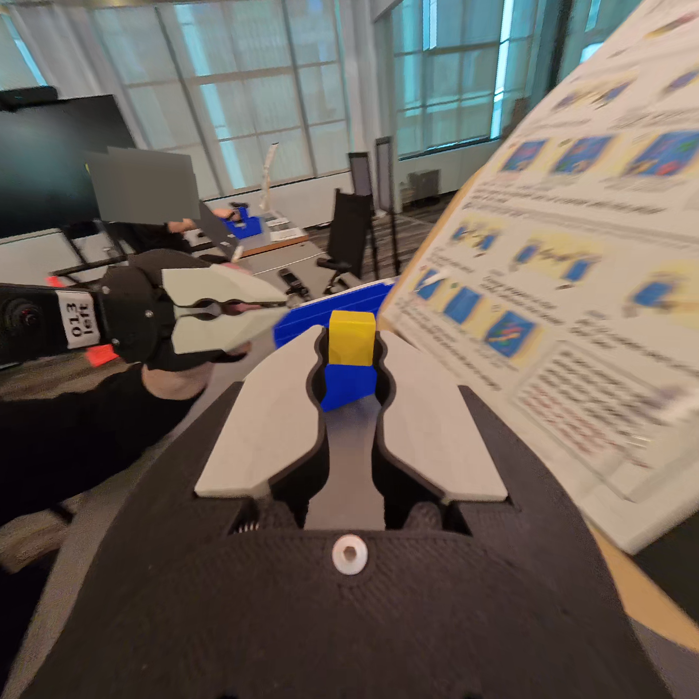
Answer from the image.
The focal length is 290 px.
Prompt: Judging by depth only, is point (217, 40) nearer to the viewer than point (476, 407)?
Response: No.

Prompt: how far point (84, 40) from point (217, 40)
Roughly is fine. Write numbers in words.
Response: One hundred forty-four centimetres.

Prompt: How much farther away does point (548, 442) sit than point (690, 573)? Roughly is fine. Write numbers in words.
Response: Six centimetres.

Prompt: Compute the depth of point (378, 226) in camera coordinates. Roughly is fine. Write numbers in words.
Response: Four hundred sixty-four centimetres.

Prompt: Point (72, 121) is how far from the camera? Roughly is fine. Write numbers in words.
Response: Two hundred sixty-seven centimetres.

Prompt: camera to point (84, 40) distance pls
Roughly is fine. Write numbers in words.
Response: Three hundred twenty-nine centimetres.

